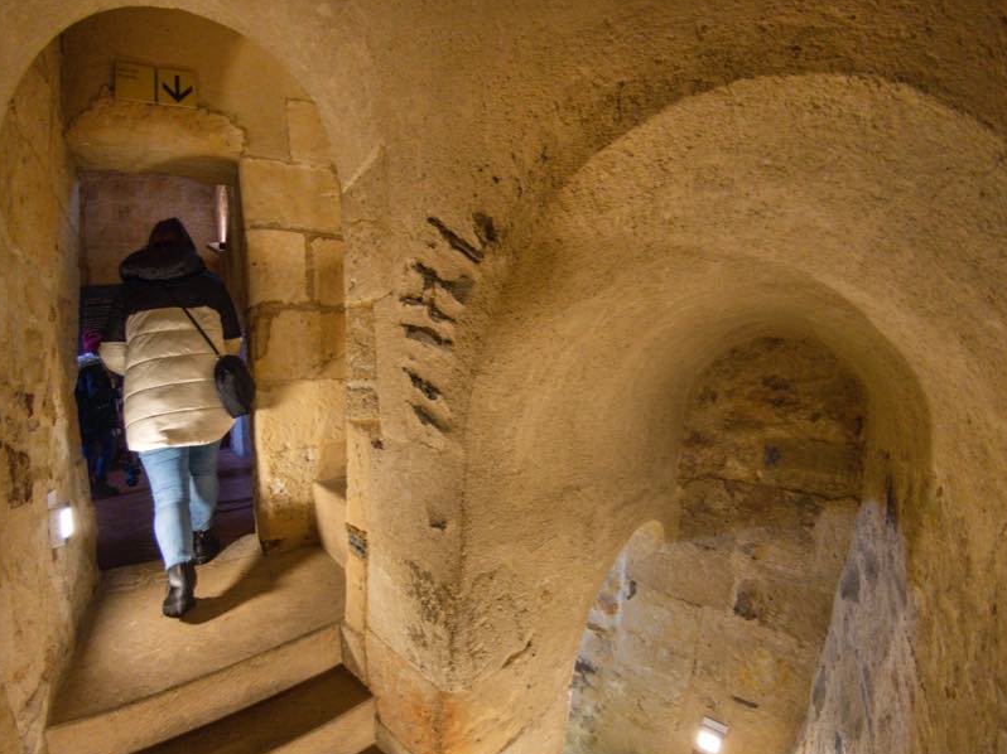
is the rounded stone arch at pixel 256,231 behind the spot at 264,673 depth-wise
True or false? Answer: true
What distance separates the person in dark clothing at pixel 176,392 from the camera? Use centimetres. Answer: 233.5 centimetres, roughly.
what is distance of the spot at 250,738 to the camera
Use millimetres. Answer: 2098 millimetres from the camera.
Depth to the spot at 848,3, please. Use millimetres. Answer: About 988 millimetres.
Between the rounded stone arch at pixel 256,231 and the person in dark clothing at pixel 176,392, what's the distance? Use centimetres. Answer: Looks like 79.4 centimetres.
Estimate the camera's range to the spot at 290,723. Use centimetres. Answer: 215.4 centimetres, roughly.
